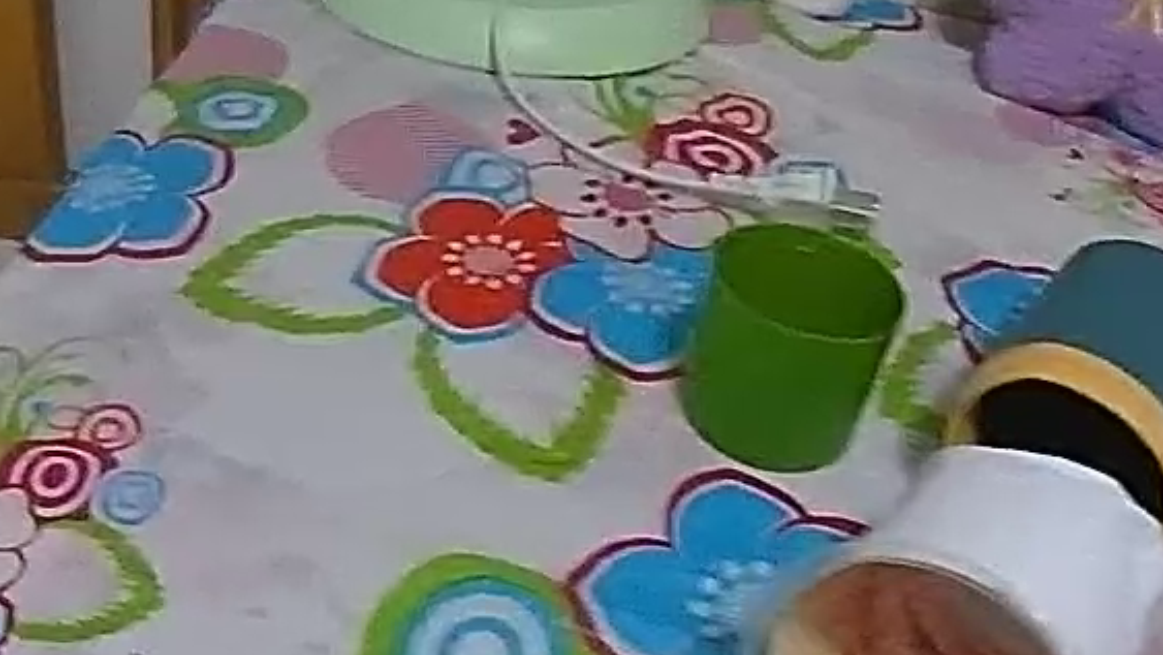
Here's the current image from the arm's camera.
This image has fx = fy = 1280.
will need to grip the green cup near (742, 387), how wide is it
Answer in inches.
1.9

